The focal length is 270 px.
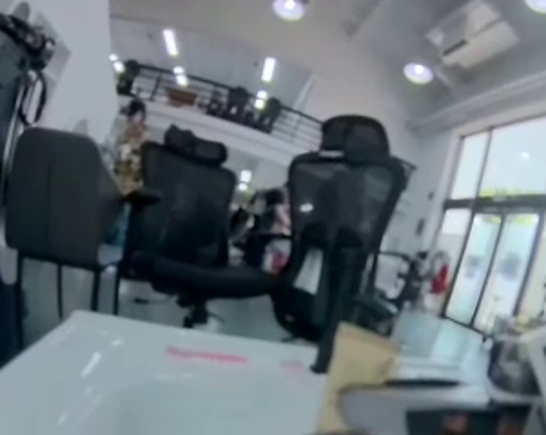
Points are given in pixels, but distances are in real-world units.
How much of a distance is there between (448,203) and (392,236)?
4.575 ft

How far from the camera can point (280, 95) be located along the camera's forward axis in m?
6.07

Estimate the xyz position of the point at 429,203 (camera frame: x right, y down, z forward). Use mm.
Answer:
(3104, -411, 5048)

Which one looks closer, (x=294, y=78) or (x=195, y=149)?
(x=195, y=149)

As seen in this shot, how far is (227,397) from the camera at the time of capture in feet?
0.84

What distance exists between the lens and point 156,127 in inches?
212.31

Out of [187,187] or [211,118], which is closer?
[187,187]

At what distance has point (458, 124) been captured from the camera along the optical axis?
492.2cm

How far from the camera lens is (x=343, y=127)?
0.96 metres

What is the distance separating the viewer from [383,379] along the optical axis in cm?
16.2

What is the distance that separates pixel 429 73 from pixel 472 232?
10.854ft

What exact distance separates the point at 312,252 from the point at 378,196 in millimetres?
304

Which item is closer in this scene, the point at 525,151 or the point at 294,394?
the point at 294,394

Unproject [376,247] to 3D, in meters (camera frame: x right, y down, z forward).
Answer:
(0.345, 0.092, 0.876)

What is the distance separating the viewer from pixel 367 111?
5.81 meters

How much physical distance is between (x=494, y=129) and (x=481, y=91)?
0.84 meters

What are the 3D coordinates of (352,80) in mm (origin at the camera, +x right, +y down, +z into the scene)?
(1543, -2985, 5668)

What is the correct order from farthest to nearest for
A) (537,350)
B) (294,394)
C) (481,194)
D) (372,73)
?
(372,73) → (481,194) → (294,394) → (537,350)

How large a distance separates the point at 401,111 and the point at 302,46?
2.53 meters

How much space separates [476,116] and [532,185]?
186.1 centimetres

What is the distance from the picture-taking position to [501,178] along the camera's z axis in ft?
12.87

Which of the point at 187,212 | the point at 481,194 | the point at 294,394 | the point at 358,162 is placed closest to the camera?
the point at 294,394

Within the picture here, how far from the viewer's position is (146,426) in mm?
191
